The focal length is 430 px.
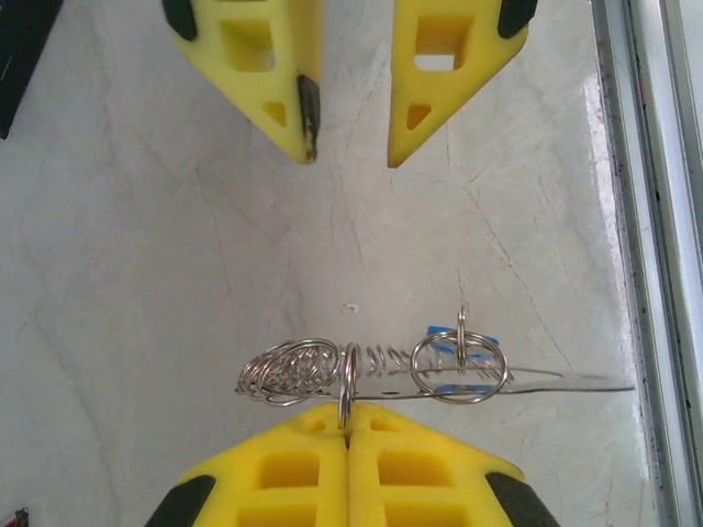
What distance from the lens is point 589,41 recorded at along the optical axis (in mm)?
263

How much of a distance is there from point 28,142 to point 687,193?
49.6cm

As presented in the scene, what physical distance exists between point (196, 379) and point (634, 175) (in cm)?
31.5

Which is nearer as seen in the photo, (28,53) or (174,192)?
(174,192)

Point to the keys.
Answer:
[288, 371]

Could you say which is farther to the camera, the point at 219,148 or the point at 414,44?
the point at 219,148

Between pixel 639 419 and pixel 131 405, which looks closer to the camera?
pixel 639 419

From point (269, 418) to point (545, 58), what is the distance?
0.29 meters

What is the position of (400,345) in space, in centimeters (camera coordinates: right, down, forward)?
(3.5, 5.1, 27.5)

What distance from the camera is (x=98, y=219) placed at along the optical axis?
1.139ft

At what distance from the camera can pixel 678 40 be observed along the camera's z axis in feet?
0.82

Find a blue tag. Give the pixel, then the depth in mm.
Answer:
[445,349], 266 mm

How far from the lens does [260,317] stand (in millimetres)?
302

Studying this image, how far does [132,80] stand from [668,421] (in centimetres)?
44.2

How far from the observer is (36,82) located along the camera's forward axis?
14.94 inches

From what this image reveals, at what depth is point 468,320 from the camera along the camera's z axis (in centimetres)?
26.6

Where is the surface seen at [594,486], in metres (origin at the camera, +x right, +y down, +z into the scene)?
(0.140, 0.124, 0.239)

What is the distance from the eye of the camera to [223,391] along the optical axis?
0.997 feet

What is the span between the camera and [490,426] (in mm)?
256

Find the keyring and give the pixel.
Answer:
(504, 369)
